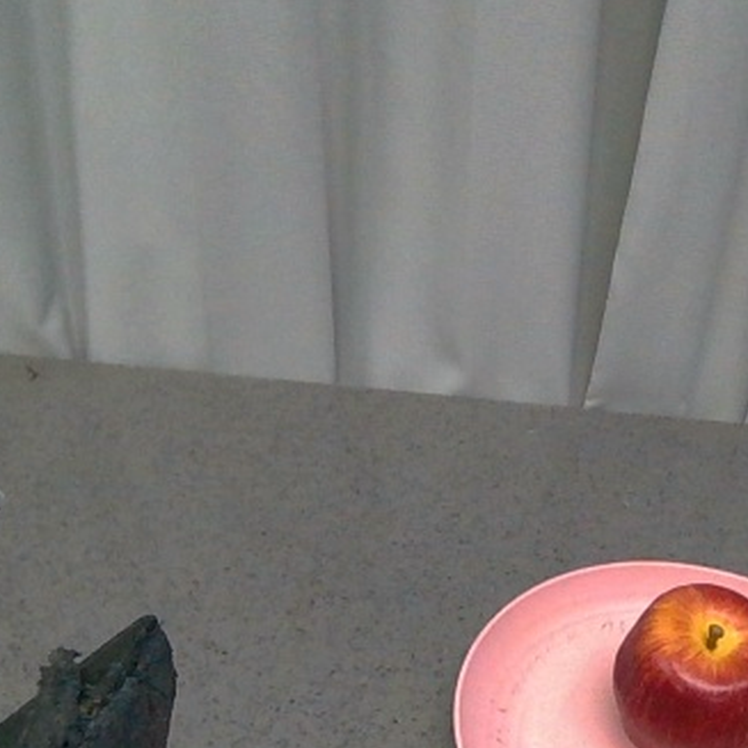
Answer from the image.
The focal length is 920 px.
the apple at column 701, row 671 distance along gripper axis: 219 mm.
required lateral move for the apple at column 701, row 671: Right.
